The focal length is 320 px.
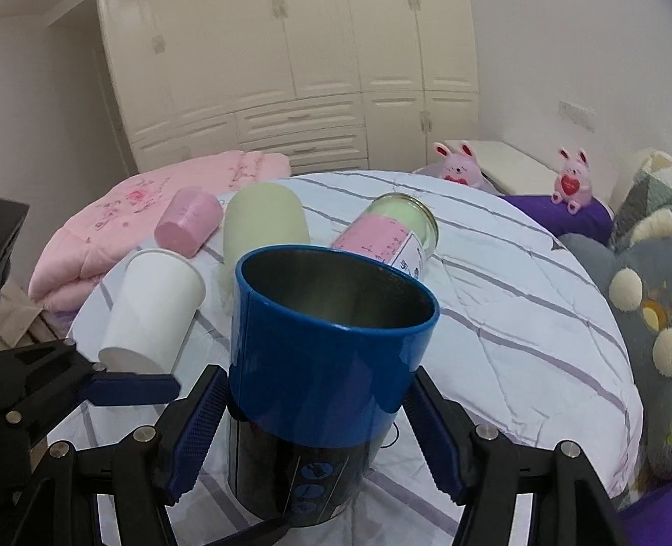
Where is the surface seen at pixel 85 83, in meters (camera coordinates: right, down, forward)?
(-2.373, -1.926, 1.930)

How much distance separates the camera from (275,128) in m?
1.819

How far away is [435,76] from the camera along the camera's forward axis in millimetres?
1645

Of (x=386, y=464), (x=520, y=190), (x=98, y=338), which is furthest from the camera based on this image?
(x=520, y=190)

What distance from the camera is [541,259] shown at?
10.34 inches

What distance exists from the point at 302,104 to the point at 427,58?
850 millimetres

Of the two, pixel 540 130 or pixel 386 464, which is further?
pixel 540 130

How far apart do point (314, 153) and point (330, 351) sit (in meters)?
2.019

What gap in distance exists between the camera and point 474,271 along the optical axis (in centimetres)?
25.9

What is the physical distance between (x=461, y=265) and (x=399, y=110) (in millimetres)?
1855

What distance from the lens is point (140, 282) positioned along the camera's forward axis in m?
0.192

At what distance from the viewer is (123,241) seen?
0.767 meters

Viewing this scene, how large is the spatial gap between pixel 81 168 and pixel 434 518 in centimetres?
327.6

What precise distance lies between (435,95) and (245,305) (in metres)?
2.111

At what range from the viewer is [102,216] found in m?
0.901

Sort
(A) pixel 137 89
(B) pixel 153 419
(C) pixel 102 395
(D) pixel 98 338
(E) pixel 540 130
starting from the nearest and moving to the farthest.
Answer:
1. (C) pixel 102 395
2. (B) pixel 153 419
3. (D) pixel 98 338
4. (E) pixel 540 130
5. (A) pixel 137 89

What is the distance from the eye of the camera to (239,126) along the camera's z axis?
5.875 feet

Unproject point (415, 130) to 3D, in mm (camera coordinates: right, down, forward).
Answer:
(528, -921, 1864)

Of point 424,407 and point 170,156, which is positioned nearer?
point 424,407

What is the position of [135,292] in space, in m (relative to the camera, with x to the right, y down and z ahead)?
(-0.138, 0.012, 0.187)

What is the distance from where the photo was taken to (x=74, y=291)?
0.777 metres

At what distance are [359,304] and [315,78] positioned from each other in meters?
1.940
